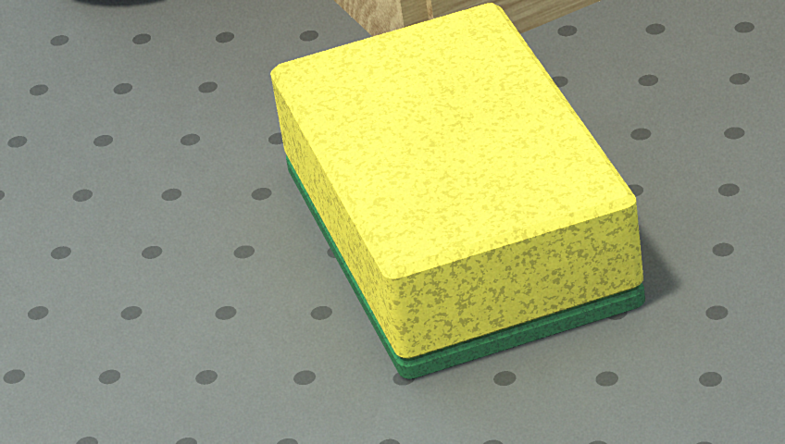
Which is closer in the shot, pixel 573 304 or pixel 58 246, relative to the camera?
pixel 573 304

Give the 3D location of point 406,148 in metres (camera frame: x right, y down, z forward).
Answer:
(0.004, -0.019, 0.757)

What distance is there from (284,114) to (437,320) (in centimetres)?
9.2

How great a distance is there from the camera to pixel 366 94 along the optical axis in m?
0.779

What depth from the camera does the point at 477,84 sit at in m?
0.776

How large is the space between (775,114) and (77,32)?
0.218 m

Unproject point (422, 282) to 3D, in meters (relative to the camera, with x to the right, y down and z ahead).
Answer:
(0.007, 0.015, 0.721)

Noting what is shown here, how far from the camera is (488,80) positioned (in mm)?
777

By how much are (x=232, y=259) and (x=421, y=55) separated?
75 mm

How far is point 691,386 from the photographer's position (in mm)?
724

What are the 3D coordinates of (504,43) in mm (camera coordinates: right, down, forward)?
(30, -48, 790)

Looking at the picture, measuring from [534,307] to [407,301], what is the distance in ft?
0.116

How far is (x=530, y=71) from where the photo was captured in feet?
2.552

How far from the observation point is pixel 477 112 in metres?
0.766

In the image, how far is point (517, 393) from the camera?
2.393 ft

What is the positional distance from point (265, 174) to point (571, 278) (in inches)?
4.62

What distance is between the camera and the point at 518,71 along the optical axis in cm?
77.8

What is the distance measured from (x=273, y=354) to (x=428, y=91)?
0.273 feet

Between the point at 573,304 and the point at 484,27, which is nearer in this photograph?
the point at 573,304

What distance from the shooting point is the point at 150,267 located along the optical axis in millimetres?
789
